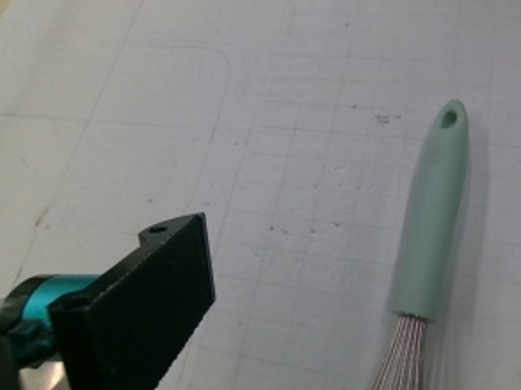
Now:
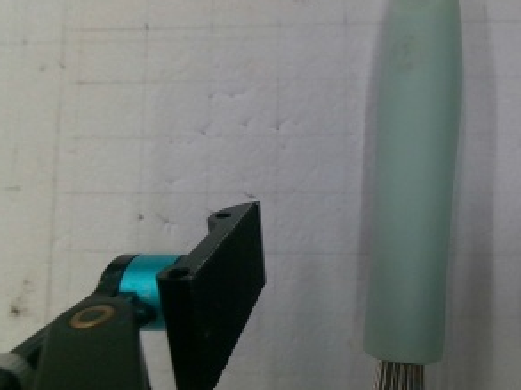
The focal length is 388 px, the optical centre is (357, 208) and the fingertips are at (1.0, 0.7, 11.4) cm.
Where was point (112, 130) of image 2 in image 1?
[266, 179]
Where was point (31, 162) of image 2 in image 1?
[218, 191]
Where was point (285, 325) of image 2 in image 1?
[344, 303]
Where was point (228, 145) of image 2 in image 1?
[329, 195]
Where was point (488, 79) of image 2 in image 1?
[485, 176]
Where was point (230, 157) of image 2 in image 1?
[329, 202]
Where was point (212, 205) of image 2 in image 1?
[313, 227]
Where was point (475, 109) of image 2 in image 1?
[476, 191]
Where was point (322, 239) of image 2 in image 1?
[375, 254]
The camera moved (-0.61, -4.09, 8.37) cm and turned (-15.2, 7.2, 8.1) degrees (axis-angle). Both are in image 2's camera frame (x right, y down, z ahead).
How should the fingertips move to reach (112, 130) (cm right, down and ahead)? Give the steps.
Match in image 1: (266, 179)
Lens distortion: small
Corrected for the turn = (266, 179) rotated by (15.2, -7.2, -8.1) degrees = (195, 86)
Disparity in x = 195 - 112 = 83 px
Pixels from centre = 195 - 357 = -162 px
Depth = (focal length * move right - pixels from centre * move ahead) / disparity = (388 * (-0.61) - (-162) * 8.37) / 83 = (-236.68 - (-1355.94)) / 83 = 1119.26 / 83 = 13.5 cm
Right of the camera = (x - centre x) * depth / focal length = (112 - 357) * 13.5 / 388 = -8.5 cm
Down from the camera = (y - centre y) * depth / focal length = (130 - 208) * 13.5 / 388 = -2.7 cm
Offset = (right, down, depth) - fingertips = (-8.5, -2.7, 13.5) - (1.0, 0.7, 11.4) = (-9.5, -3.4, 2.1) cm
Between the fingers? no
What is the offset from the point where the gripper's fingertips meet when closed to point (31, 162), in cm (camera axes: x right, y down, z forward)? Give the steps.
Match in image 1: (218, 191)
Lens distortion: small
Corrected for the turn = (218, 191) rotated by (15.2, -7.2, -8.1) degrees = (144, 106)
Disparity in x = 144 - 31 = 113 px
Pixels from centre = 144 - 357 = -213 px
Depth = (focal length * move right - pixels from centre * move ahead) / disparity = (388 * (-0.61) - (-213) * 8.37) / 113 = (-236.68 - (-1782.81)) / 113 = 1546.13 / 113 = 13.7 cm
Right of the camera: about -11.7 cm
Down from the camera: about -1.6 cm
Offset = (right, down, depth) - fingertips = (-11.7, -1.6, 13.7) - (1.0, 0.7, 11.4) = (-12.7, -2.3, 2.3) cm
Between the fingers? no
